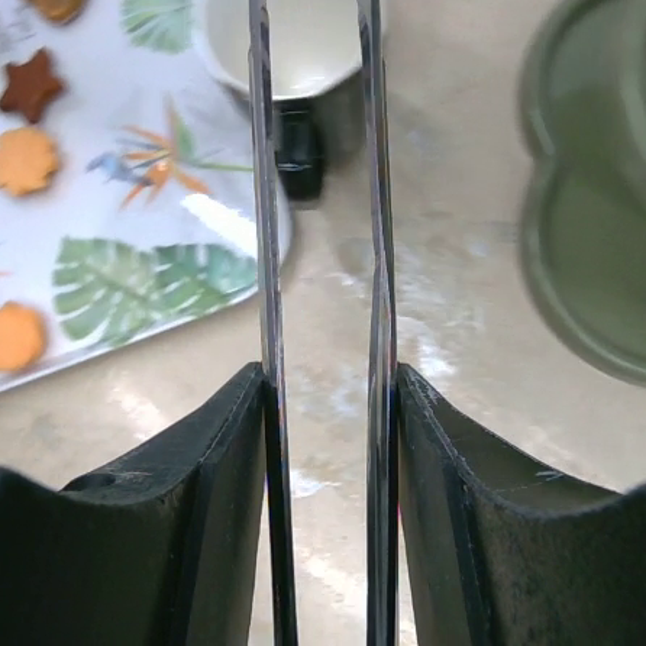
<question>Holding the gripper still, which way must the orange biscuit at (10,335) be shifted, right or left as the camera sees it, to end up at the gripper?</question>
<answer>right</answer>
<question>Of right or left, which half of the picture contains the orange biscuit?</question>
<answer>left</answer>
